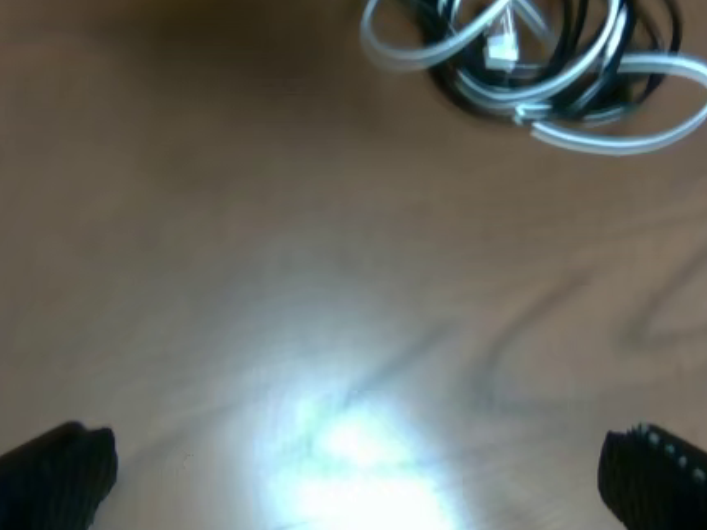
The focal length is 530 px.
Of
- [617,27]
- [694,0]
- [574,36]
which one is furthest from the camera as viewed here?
[694,0]

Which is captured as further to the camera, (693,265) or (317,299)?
(693,265)

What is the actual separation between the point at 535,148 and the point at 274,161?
134 mm

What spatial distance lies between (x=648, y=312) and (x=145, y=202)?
27.2cm

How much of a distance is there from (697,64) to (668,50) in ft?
0.062

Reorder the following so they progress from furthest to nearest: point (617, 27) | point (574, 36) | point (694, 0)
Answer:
point (694, 0)
point (574, 36)
point (617, 27)

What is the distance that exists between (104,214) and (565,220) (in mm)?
231

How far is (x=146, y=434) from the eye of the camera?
25.9 cm

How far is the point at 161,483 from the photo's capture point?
0.262 metres

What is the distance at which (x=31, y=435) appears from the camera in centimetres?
25.1

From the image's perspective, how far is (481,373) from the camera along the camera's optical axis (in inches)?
11.13

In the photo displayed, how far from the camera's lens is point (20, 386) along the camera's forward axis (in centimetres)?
24.8

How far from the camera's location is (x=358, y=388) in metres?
0.273

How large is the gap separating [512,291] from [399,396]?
81mm

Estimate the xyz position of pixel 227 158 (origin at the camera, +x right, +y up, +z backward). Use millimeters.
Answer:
(-60, 50, -253)

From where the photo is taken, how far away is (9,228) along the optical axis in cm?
24.2

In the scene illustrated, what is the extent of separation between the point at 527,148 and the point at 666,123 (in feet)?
0.272

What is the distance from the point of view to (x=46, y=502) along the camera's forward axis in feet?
0.269

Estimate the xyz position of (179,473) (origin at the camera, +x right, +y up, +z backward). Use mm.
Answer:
(-86, -103, -263)

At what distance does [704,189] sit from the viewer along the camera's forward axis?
293mm

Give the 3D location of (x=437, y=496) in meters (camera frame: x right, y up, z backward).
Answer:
(0.045, -0.125, -0.285)

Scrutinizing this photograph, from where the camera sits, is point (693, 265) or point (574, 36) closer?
point (574, 36)

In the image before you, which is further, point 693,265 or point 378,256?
point 693,265
